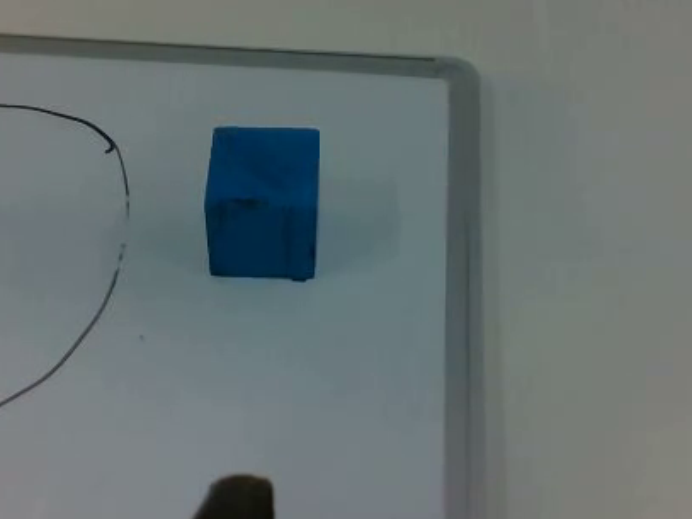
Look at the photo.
the blue cube near <264, 205> how wide
Use cm.
=> ~4.9 centimeters
From end to end, how long is the blue cube near <264, 205>? Use cm.
=> ~6.9 centimeters
